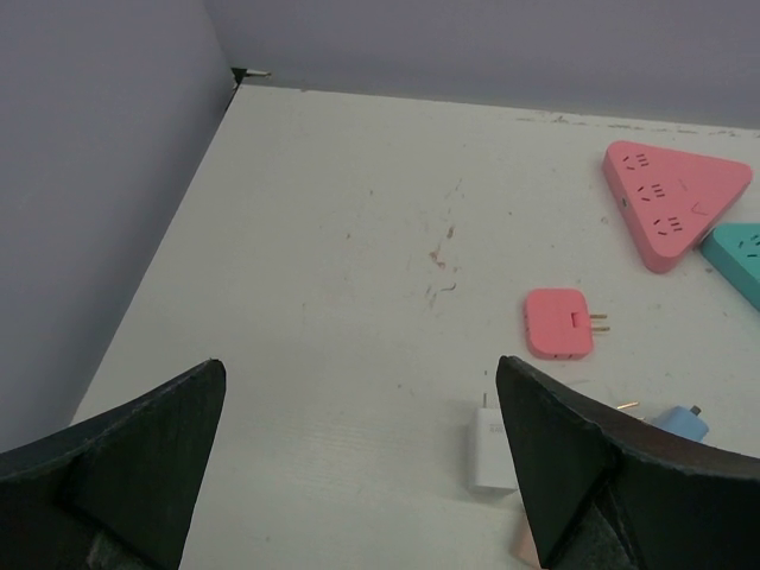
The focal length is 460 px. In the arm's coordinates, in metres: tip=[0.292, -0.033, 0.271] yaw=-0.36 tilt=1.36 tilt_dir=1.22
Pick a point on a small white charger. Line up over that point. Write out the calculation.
Small white charger: at (492, 474)
Spot straight below the gripper: (393, 478)
Error right in the image ≈ 0.070 m
Error up in the image ≈ -0.006 m
Image right, in the arm's axes = (cos(yaw), sin(yaw)) = (cos(-0.36), sin(-0.36)) = (0.936, -0.352)
Image up, in the arm's axes = (-sin(yaw), cos(yaw)) = (0.352, 0.936)
Move = error right × image right + error up × image up = 0.070 × (0.936, -0.352) + (-0.006) × (0.352, 0.936) = (0.063, -0.030) m
Target = tip + move = (0.292, -0.033) + (0.063, -0.030) = (0.355, -0.063) m
Distance to move = √(0.063² + (-0.030)²) = 0.070 m
Lined up to begin with (within 0.02 m)? 0.070 ≥ 0.02, so no
